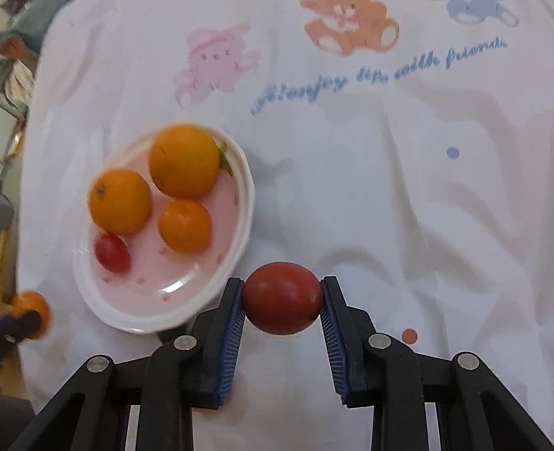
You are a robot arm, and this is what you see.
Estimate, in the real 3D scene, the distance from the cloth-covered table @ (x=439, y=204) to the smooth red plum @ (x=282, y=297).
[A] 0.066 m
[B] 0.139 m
B

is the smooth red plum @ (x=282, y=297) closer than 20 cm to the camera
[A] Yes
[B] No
A

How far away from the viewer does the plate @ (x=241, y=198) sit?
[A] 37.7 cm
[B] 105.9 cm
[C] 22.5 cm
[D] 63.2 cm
C

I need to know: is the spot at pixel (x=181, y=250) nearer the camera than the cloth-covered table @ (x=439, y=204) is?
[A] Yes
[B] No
B

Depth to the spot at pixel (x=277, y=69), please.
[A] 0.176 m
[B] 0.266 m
B

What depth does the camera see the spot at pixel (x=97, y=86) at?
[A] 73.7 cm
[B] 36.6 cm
B

